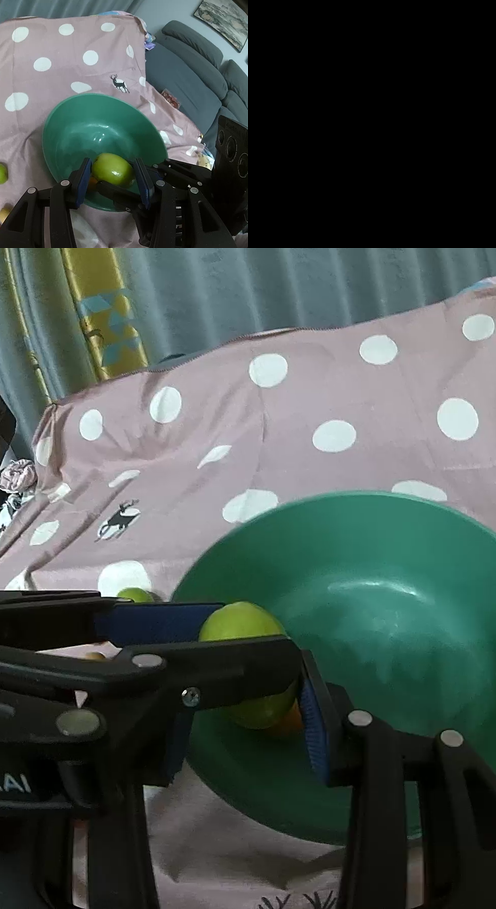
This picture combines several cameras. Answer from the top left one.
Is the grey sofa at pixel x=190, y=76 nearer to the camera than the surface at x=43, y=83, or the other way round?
The surface at x=43, y=83, it seems.
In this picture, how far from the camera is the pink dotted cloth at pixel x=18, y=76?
22.8 cm or so.
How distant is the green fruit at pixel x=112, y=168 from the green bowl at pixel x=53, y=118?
I'd say 10.9 cm.
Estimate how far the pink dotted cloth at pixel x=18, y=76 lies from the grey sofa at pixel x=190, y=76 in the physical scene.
About 87.6 cm, straight-line.
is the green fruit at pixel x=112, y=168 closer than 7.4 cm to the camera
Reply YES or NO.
NO
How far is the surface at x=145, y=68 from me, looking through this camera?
It's 61.8 cm away.
